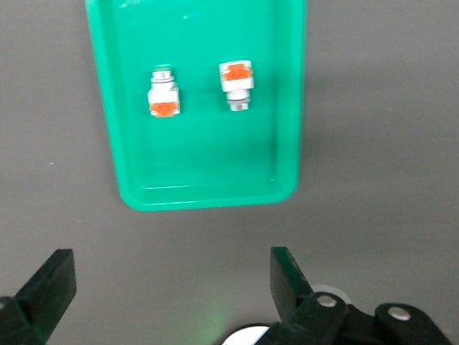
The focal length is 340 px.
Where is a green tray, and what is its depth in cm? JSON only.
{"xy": [193, 17], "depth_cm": 43.5}
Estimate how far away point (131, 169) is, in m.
0.50
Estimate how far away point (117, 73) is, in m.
0.45
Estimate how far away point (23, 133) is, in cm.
49.3
